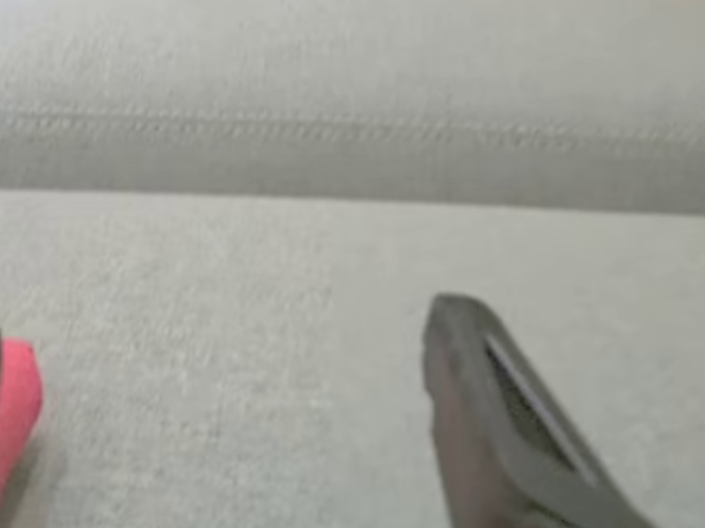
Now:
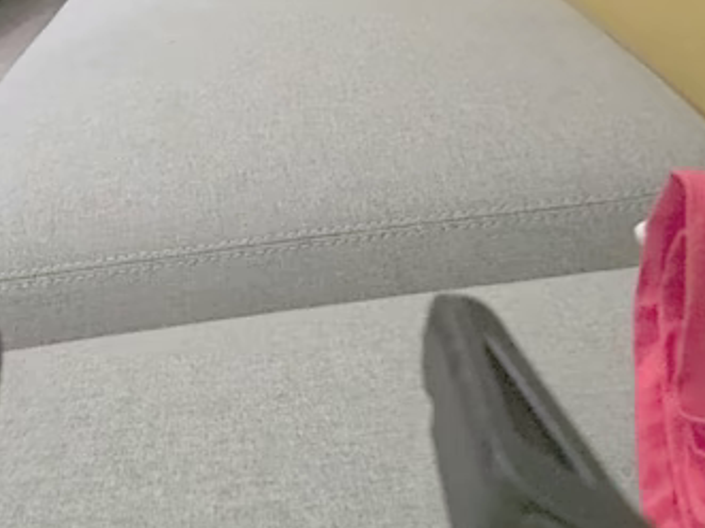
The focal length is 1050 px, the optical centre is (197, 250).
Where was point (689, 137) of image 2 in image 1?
out of view
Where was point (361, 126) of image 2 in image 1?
[432, 16]
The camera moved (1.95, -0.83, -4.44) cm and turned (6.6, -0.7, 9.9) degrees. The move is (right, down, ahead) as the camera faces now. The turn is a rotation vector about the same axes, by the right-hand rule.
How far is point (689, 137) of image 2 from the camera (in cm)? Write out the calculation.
In image 1: out of view, so can't triangulate
Depth by eye: about 60.8 cm
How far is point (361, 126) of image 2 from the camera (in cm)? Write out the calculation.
In image 1: (432, 16)
Lens distortion: small
Without the rotation = (432, 16) rotated by (-6.6, 0.7, -9.9) degrees = (408, 102)
Parallax in x = 408 - 361 = 47 px
Pixels from centre = 408 - 197 = 211 px
Depth = (focal length * move right - pixels from centre * move ahead) / parallax = (1050 * 1.95 - 211 * (-4.44)) / 47 = (2047.5 - (-936.84)) / 47 = 2984.34 / 47 = 63.5 cm
